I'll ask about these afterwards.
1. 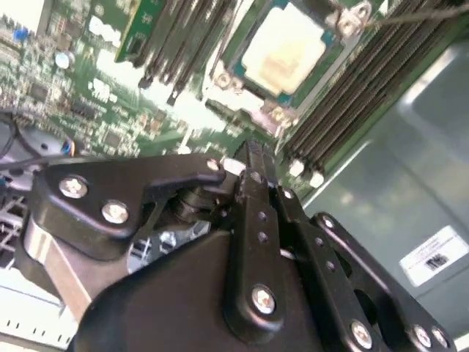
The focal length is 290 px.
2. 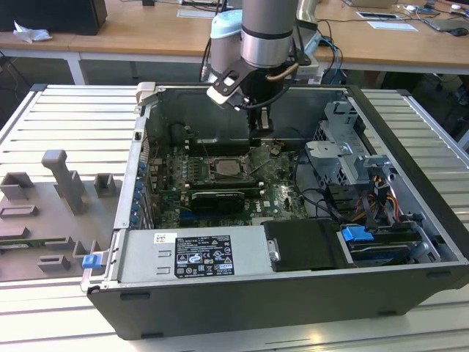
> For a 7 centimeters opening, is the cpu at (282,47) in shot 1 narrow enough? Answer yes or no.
Yes
